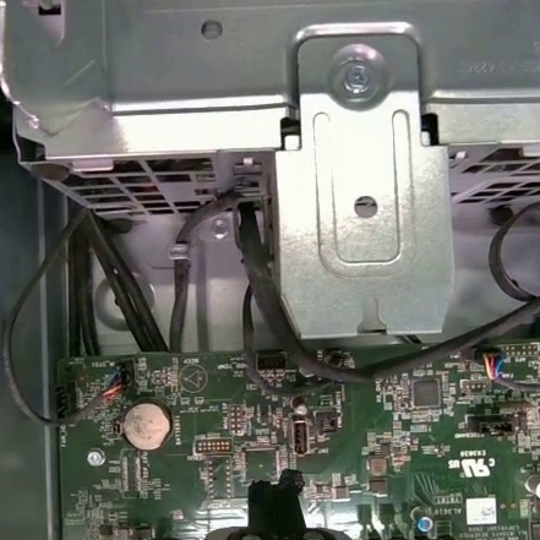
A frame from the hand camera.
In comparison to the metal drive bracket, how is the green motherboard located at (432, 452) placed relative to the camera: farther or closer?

farther

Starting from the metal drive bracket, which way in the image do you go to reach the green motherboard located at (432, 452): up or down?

down

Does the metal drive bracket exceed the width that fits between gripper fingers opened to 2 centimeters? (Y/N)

Y

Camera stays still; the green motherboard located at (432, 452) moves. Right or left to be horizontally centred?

left

